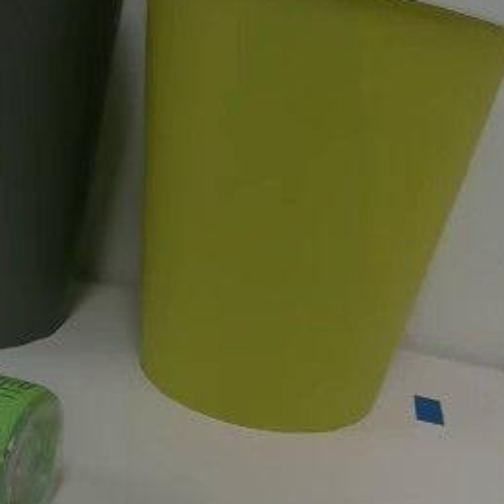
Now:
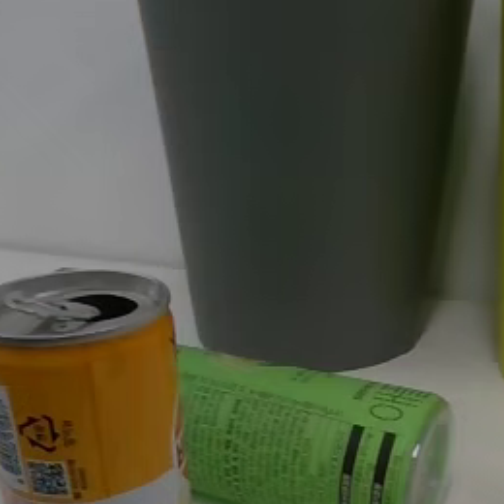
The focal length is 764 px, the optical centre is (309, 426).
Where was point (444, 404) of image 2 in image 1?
[51, 397]
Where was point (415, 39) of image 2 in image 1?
[56, 15]
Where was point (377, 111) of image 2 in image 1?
[11, 81]
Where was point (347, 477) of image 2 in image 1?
out of view
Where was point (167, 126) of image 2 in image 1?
out of view
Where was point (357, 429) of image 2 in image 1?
out of view
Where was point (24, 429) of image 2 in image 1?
out of view
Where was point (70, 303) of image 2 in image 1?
out of view
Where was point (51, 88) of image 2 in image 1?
out of view
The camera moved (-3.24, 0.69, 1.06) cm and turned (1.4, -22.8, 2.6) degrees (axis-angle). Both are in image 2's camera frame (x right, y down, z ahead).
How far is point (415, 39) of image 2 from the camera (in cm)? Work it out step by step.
Same point in image 1: (56, 15)
Lens distortion: too large to triangulate
Depth by eye ≈ 38.2 cm
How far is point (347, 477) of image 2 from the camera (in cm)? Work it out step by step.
Same point in image 1: out of view, so can't triangulate
Depth by eye ≈ 29.1 cm
